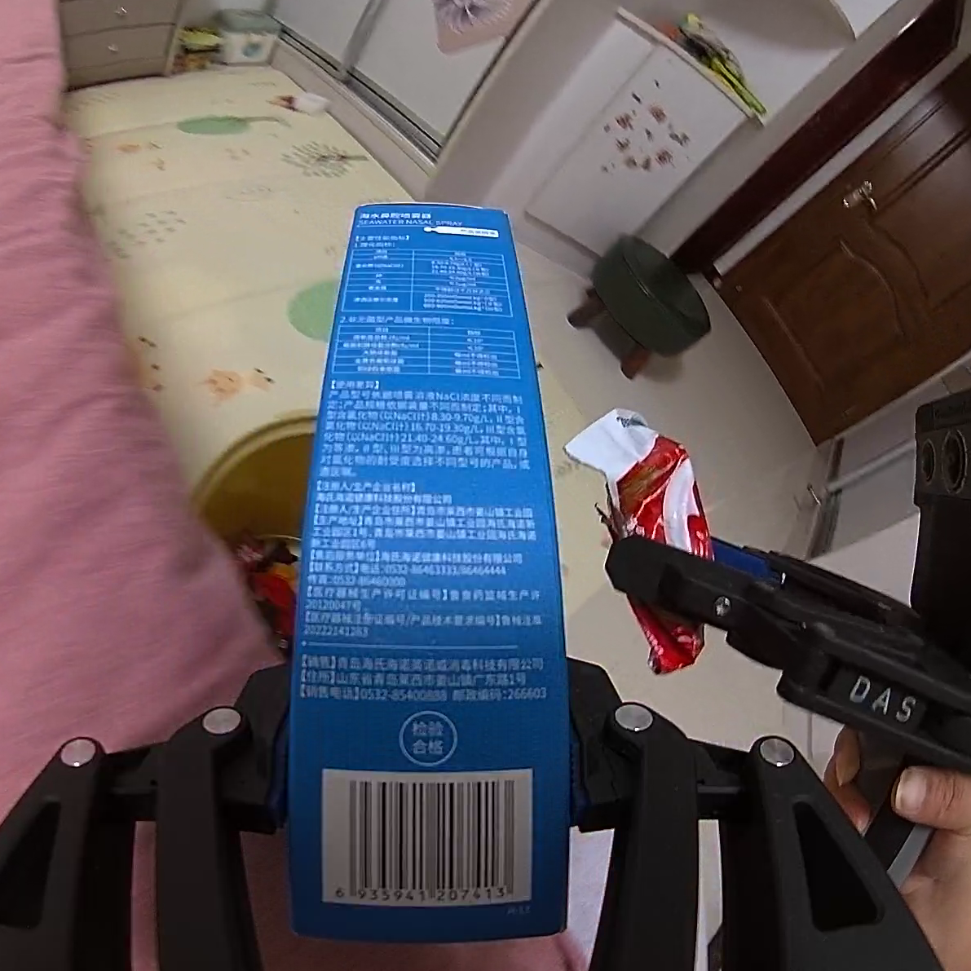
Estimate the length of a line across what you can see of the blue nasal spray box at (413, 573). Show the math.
Physical size: about 4.3 cm
Endpoints: (300, 574), (559, 572)
Apparent size = sqrt((559 - 300)^2 + (574 - 572)^2) = 259 px
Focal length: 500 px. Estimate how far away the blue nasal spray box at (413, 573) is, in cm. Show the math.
Distance from the camera = focal length * physical size / apparent size = 500 * 4.3 / 259 = 8.3 cm
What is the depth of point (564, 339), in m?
1.14
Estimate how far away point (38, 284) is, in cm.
13.1
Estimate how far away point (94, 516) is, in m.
0.11
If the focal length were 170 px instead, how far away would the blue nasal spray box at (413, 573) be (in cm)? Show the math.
Distance from the camera = focal length * physical size / apparent size = 170 * 4.3 / 259 = 2.8 cm
